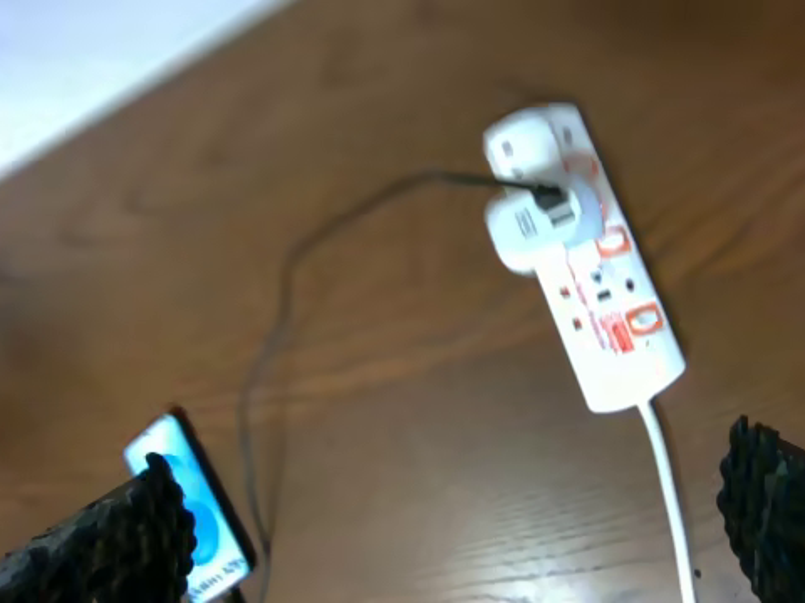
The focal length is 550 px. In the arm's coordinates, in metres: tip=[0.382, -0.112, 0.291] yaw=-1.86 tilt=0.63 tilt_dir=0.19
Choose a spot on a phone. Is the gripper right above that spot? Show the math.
Phone: pixel (223, 555)
Going straight down, the gripper lands at: (577, 401)
Gap right in the image: about -0.294 m
Gap up in the image: about -0.138 m
Image right, in the arm's axes = (cos(yaw), sin(yaw)) = (cos(-1.86), sin(-1.86)) = (-0.285, -0.958)
Image up, in the arm's axes = (-sin(yaw), cos(yaw)) = (0.958, -0.285)
Move = gap right * image right + gap up * image up = -0.294 * (-0.285, -0.958) + (-0.138) * (0.958, -0.285) = (-0.048, 0.321) m
Target = tip + move = (0.382, -0.112) + (-0.048, 0.321) = (0.334, 0.209) m
Distance to move = sqrt((-0.048)^2 + 0.321^2) = 0.325 m
Lined up (within 0.02 m)? 0.325 >= 0.02, so no
